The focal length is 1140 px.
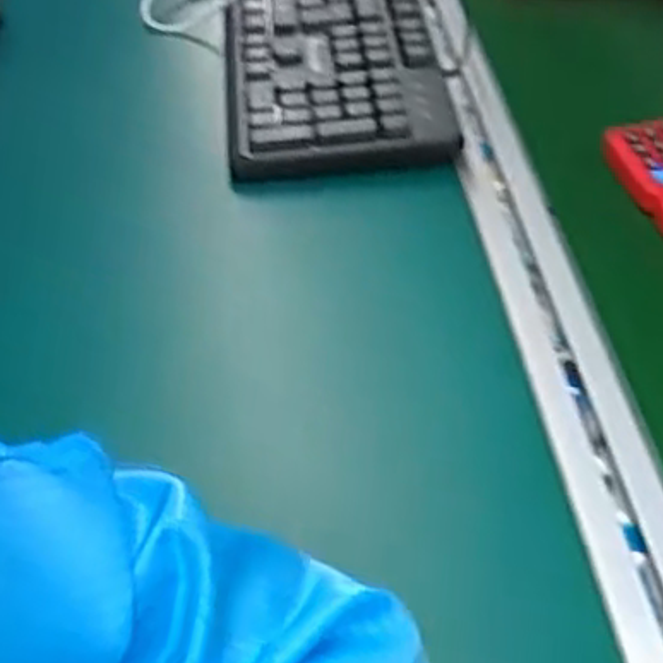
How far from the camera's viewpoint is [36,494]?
1.033ft

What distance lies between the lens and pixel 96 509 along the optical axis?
327 mm

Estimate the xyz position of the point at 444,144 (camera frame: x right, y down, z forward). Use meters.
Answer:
(0.068, -0.111, 0.680)

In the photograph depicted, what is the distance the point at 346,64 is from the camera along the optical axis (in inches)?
29.86

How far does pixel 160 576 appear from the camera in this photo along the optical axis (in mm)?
327

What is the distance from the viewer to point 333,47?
2.544 ft

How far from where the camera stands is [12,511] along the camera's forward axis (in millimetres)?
306

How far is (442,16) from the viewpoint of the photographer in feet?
2.834

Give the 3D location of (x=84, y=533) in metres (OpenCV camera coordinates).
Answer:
(-0.068, 0.056, 0.317)

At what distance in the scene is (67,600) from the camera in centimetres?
30.1

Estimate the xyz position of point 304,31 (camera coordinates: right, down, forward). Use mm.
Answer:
(-18, -207, 802)

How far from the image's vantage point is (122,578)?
1.030 ft
